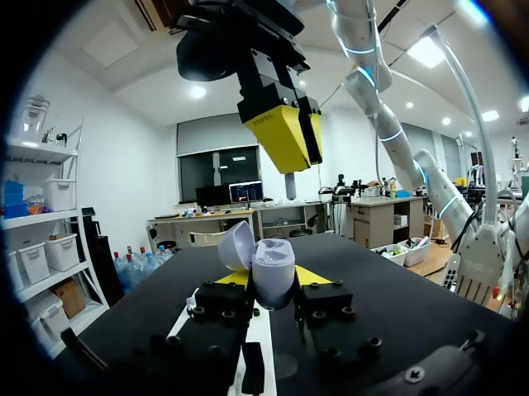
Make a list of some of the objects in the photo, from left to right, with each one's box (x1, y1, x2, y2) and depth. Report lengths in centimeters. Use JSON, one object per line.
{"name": "wooden desk", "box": [146, 209, 255, 252], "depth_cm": 219.8}
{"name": "computer monitor", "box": [196, 184, 231, 207], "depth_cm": 258.3}
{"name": "computer monitor", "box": [229, 181, 263, 203], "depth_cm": 265.0}
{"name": "white storage bin", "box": [371, 244, 408, 266], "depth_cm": 125.2}

